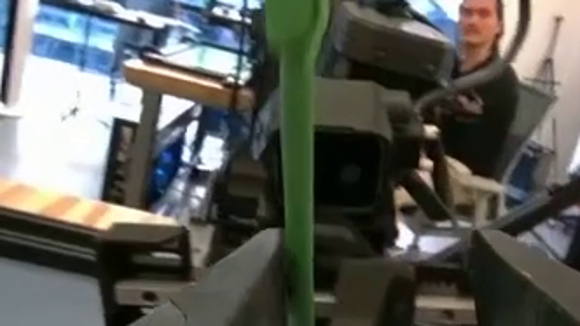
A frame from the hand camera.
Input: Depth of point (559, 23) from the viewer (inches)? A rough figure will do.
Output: 170
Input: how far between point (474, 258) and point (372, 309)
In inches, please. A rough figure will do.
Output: 4
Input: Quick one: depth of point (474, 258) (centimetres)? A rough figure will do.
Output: 10
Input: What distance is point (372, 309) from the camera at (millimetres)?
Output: 199
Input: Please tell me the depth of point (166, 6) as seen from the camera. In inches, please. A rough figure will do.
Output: 160
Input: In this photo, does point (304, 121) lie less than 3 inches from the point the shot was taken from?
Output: Nope
